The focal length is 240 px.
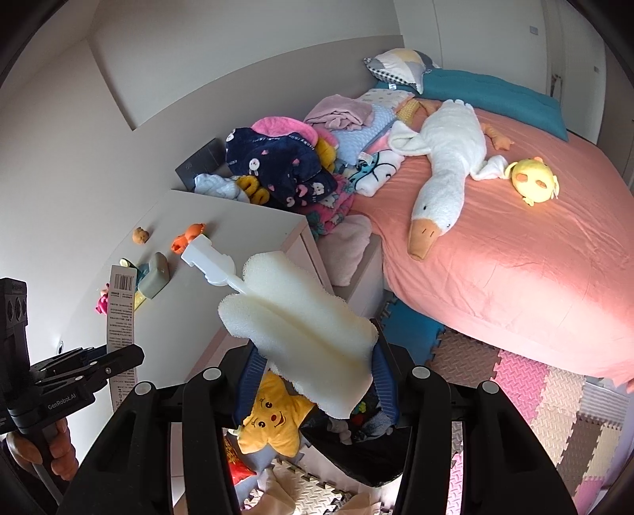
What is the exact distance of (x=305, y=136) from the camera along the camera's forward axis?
1.884ft

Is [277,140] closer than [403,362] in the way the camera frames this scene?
No

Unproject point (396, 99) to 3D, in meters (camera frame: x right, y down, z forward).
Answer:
(0.432, -0.913, 1.052)

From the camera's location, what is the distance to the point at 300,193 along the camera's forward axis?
580 mm

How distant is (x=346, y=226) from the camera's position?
2.249ft

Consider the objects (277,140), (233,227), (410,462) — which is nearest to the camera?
(410,462)

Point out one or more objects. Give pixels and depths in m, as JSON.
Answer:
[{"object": "bed", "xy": [515, 277], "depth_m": 0.511}, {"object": "white sponge brush", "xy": [301, 317], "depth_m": 0.102}]

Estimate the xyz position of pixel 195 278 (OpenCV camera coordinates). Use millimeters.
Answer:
(-185, 18, 336)

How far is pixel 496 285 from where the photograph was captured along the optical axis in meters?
0.56

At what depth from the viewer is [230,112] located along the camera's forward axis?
0.65m

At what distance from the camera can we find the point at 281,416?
77.3 centimetres

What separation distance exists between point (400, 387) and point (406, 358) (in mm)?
18

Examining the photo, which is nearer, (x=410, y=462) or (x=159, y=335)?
(x=410, y=462)

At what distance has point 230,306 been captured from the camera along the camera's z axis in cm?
11.3

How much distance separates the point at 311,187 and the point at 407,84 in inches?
49.95

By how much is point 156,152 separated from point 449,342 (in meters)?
1.21

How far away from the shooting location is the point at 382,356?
0.09 meters

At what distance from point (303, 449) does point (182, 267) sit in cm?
82.0
